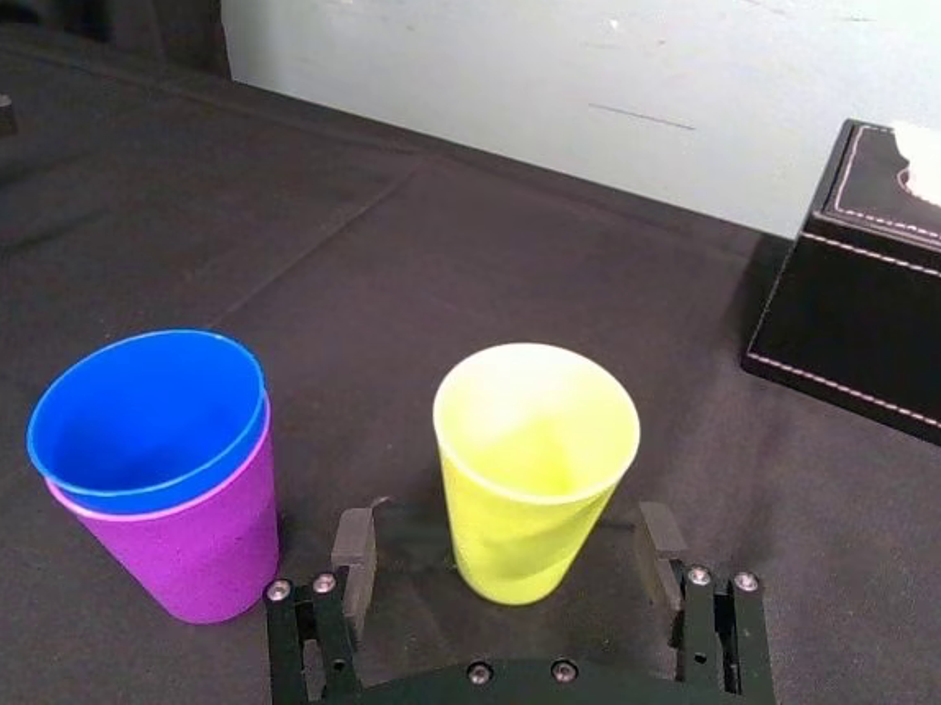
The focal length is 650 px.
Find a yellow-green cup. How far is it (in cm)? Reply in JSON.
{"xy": [535, 422], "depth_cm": 23.6}
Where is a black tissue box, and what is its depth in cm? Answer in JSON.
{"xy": [871, 320], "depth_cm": 28.7}
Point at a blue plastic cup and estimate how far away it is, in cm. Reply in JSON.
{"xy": [156, 417], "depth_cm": 22.0}
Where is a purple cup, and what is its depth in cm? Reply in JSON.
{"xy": [204, 556], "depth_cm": 19.1}
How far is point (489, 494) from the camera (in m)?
0.181
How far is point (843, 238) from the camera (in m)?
0.273
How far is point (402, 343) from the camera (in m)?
0.345
